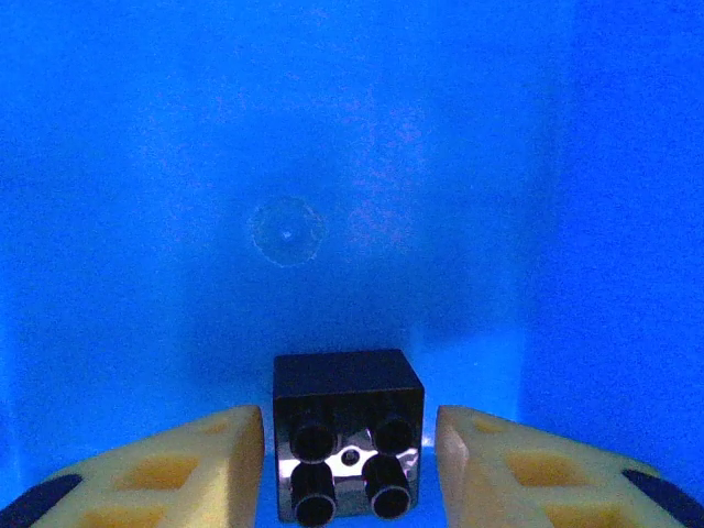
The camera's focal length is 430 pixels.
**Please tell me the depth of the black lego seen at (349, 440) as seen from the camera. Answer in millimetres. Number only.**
90

